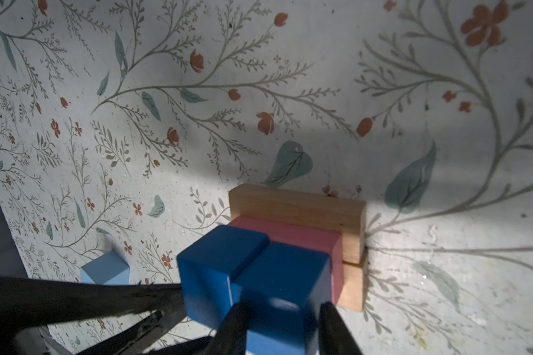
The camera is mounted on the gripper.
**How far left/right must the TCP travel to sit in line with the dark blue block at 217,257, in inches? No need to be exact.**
left: 1 inch

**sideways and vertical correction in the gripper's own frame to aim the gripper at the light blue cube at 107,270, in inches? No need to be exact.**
left: 7 inches; down: 4 inches

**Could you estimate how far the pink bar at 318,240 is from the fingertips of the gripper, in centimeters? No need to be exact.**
~3 centimeters

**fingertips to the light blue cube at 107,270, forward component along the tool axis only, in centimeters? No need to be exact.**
~12 centimeters

